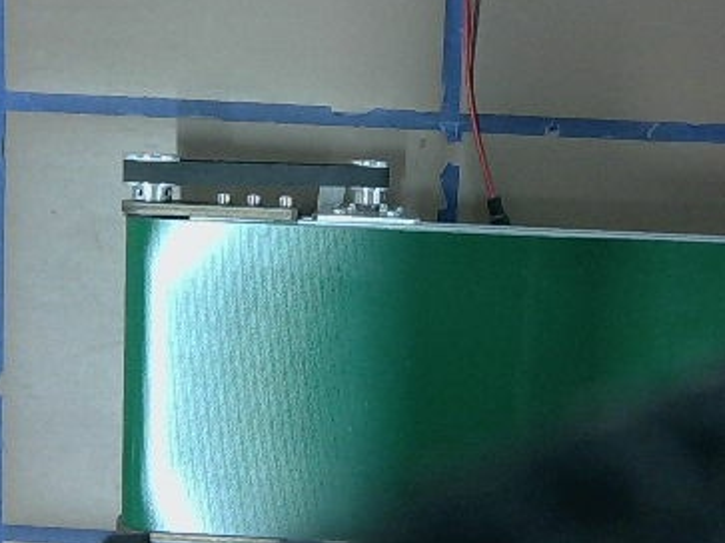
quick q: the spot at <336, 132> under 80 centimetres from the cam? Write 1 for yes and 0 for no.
1
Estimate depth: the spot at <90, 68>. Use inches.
18.8 inches.
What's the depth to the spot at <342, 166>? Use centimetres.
44.1 centimetres.
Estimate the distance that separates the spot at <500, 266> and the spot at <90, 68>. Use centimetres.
23.6 centimetres.
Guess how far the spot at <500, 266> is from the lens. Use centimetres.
41.7 centimetres.
